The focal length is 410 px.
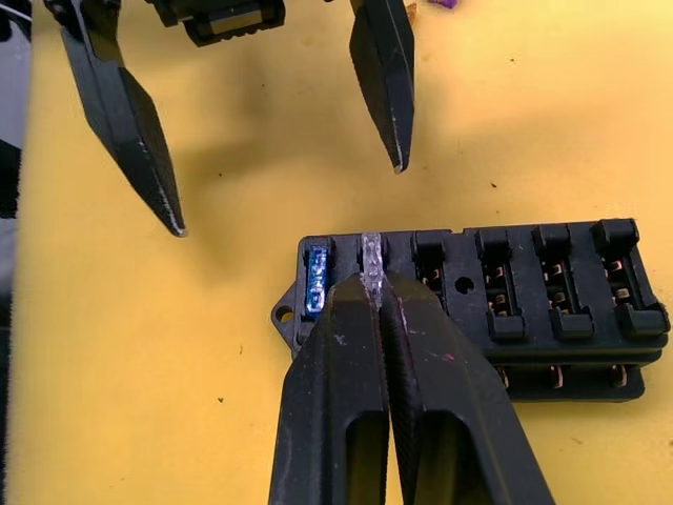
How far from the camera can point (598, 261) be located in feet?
0.36

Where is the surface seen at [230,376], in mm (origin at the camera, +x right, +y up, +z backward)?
(-34, -40, -128)

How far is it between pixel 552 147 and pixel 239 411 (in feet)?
0.48

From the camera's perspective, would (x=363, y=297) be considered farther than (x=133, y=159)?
No

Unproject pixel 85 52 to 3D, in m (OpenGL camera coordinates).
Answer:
(-0.072, 0.057, -0.115)

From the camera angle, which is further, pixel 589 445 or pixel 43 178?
pixel 43 178

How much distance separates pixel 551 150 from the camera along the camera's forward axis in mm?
153

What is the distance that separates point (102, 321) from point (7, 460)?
48 millimetres

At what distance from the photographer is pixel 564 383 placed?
0.364 feet

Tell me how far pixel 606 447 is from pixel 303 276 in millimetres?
98

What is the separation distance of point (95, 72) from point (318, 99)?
8.4 centimetres

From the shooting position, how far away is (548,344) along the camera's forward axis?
0.10m

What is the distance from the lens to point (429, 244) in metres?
0.12

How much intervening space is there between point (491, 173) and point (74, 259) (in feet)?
0.52

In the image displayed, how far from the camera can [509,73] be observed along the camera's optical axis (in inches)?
6.66

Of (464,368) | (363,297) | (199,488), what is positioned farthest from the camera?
(199,488)

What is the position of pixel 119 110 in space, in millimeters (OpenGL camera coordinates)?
(-63, 40, -116)

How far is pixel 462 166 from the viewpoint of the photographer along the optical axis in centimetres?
15.4

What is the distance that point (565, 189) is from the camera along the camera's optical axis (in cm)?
14.5

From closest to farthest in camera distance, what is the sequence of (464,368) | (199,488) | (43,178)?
(464,368) < (199,488) < (43,178)

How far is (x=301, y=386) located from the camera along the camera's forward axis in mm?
64

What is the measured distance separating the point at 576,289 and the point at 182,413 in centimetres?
12.1
